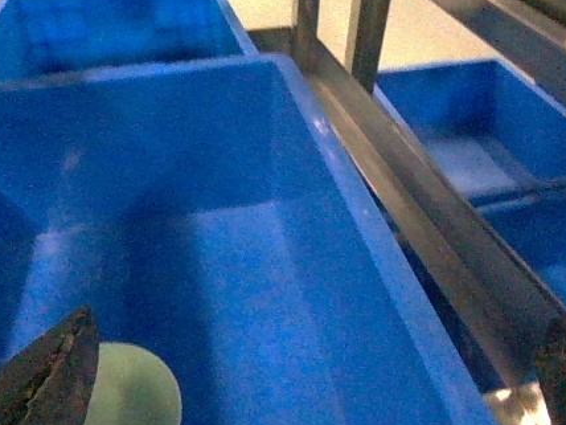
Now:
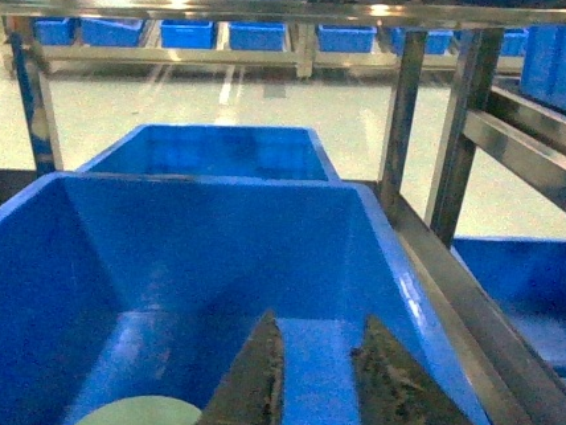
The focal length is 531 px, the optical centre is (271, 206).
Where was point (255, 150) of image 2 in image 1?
[150, 6]
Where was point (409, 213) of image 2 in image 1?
[329, 60]
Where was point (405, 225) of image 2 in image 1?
[326, 74]
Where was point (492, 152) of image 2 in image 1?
out of view
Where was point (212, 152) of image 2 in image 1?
[99, 18]
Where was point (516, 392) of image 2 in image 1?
[457, 250]
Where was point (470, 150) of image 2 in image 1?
out of view
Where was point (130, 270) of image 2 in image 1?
[33, 191]
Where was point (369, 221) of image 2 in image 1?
[297, 108]
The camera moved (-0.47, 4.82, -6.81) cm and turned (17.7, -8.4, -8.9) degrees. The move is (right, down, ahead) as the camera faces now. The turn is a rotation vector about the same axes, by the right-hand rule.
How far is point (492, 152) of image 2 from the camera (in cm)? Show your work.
Same point in image 1: out of view, so can't triangulate
Depth ≈ 82.4 cm
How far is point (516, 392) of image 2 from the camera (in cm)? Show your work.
Same point in image 1: (457, 250)
Lens distortion: small
With the camera's turn undone = (457, 250) rotated by (-17.7, 8.4, 8.9) degrees = (547, 475)
Shift in y = 475 - 392 = 83 px
Pixels from centre = 475 - 206 = 269 px
Depth = (focal length · move down - pixels from centre · move ahead) / shift = (531 · 4.82 - 269 · (-6.81)) / 83 = (2559.42 - (-1831.89)) / 83 = 4391.31 / 83 = 52.9 cm
